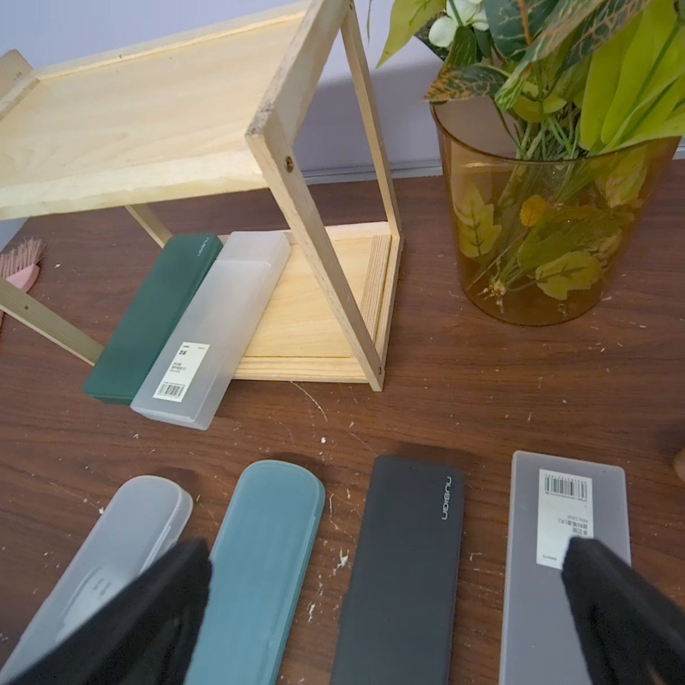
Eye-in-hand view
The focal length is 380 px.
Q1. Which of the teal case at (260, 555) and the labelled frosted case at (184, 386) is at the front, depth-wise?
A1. The teal case.

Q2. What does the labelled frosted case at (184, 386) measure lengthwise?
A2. 0.23 m.

